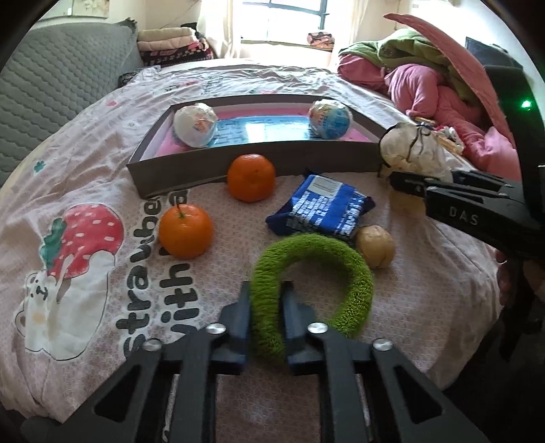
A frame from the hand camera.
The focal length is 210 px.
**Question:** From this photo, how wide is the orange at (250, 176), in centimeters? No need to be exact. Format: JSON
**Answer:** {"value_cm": 4}

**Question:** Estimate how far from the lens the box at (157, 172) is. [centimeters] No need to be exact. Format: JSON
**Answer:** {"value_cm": 16}

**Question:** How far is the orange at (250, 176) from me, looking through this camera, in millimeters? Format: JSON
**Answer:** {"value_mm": 153}

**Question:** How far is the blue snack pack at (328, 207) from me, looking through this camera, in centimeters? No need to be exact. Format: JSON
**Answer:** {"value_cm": 14}

